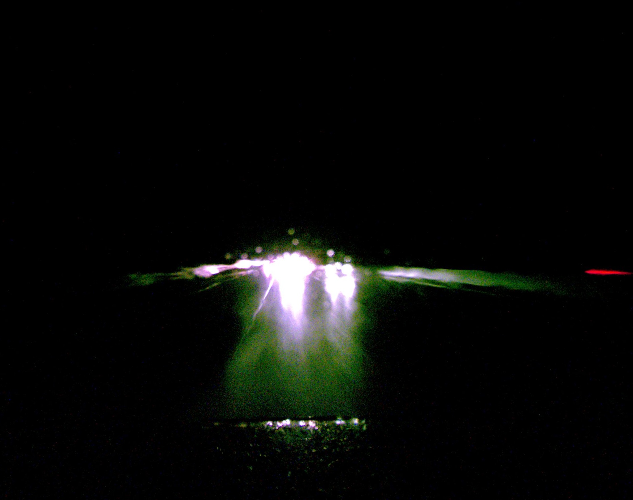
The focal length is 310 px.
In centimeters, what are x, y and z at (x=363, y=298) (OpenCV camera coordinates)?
(192, 200, 1278)

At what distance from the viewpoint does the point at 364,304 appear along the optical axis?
11.3 meters

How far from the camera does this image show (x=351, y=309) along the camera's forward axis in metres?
10.2

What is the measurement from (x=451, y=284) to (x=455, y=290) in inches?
22.9

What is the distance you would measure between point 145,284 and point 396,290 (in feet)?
45.9

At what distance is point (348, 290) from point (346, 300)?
3.83m

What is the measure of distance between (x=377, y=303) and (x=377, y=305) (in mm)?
373

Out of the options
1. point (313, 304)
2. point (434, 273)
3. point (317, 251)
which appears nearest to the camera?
point (317, 251)

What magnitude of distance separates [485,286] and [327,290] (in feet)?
22.5

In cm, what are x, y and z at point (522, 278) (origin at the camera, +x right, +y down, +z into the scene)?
(701, 100, 1145)

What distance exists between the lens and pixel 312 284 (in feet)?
66.0

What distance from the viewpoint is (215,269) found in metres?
35.3

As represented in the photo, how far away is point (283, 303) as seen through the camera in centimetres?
1183

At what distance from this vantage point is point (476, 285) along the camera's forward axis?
45.2 feet

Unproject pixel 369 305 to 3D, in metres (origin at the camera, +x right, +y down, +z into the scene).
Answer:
(1.84, 1.96, 11.05)

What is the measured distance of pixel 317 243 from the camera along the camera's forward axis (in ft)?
12.8

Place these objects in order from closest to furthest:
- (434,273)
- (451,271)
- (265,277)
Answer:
(451,271) < (434,273) < (265,277)

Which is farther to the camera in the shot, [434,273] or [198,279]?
[198,279]

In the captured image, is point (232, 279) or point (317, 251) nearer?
point (317, 251)

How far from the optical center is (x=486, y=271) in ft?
47.1

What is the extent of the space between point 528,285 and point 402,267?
1119 centimetres

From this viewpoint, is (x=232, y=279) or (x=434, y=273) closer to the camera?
(x=434, y=273)

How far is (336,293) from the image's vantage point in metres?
14.6
